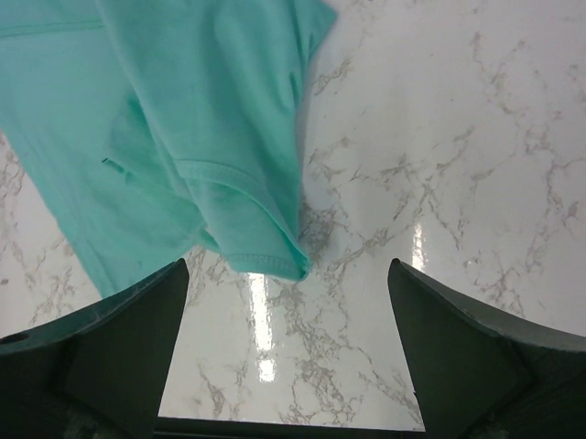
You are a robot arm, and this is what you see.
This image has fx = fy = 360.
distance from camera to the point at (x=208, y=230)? ~318 millimeters
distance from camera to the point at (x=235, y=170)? ~266 millimeters
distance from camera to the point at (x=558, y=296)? ~261 millimeters
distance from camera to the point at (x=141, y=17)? ~283 millimeters
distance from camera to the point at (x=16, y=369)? ~57 millimeters
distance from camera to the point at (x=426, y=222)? ~281 millimeters
